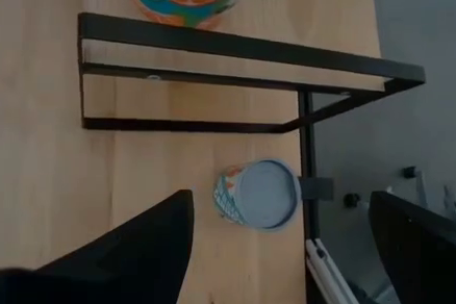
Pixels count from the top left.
- the black frame rail horizontal offset from tool tip: left: 7.2 cm
- fingertip plane to the black frame rail: 4.6 cm
